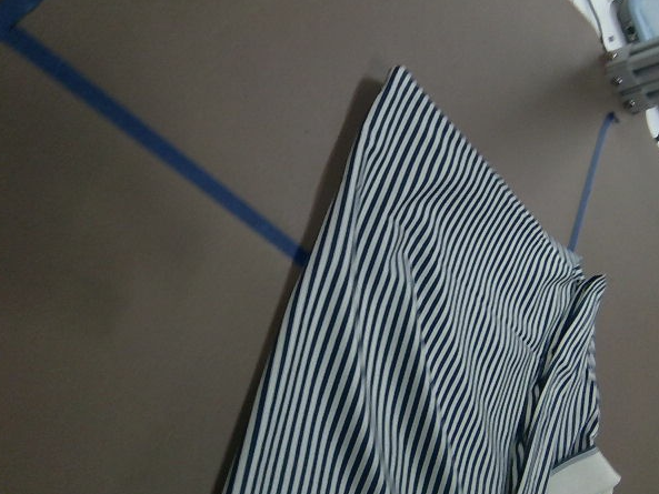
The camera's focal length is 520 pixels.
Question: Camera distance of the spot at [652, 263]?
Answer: 547 millimetres

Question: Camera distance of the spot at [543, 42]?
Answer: 460 millimetres

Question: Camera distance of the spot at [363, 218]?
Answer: 304 millimetres

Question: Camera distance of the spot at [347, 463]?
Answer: 282 millimetres

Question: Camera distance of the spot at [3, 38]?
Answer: 206 millimetres

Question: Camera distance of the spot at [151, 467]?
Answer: 222 millimetres

